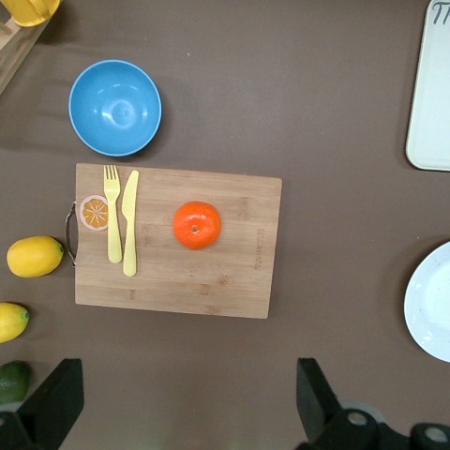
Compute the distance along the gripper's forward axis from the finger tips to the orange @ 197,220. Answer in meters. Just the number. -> 0.376
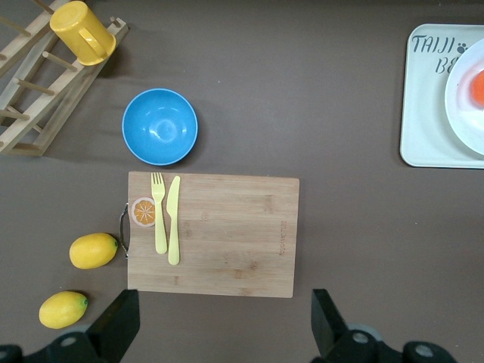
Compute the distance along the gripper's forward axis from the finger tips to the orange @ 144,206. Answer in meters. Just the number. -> 0.399
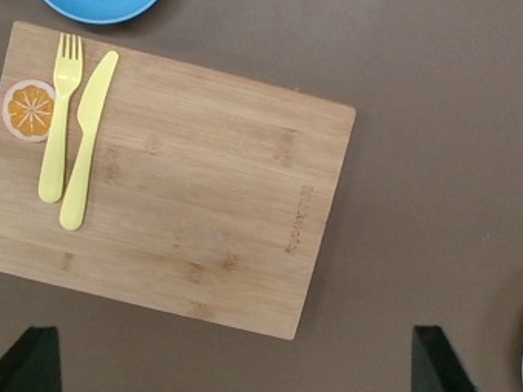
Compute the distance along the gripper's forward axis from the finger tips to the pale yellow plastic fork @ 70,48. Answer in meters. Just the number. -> 0.392
